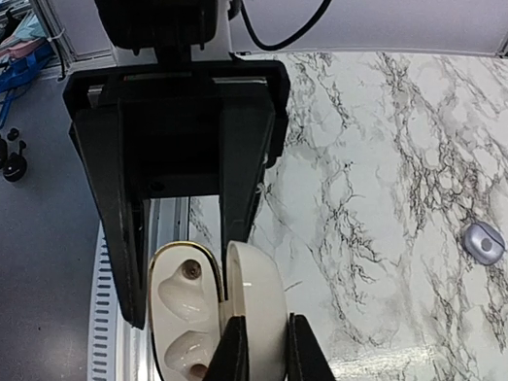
**How far off is the earbud at 484,243 from the hand's fingertips?**
It measures 38.7 cm.

